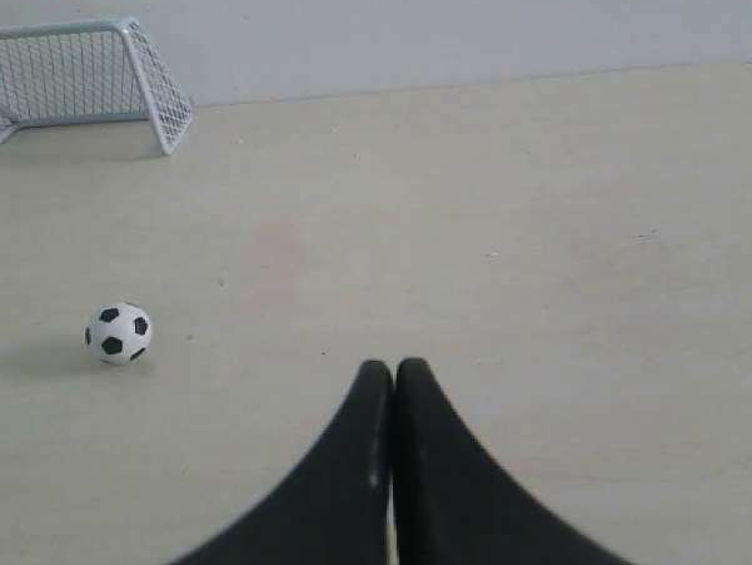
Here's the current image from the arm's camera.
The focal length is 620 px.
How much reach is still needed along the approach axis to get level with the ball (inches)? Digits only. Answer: 8.3
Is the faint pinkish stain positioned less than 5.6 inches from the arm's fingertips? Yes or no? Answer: No.
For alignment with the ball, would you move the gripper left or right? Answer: left
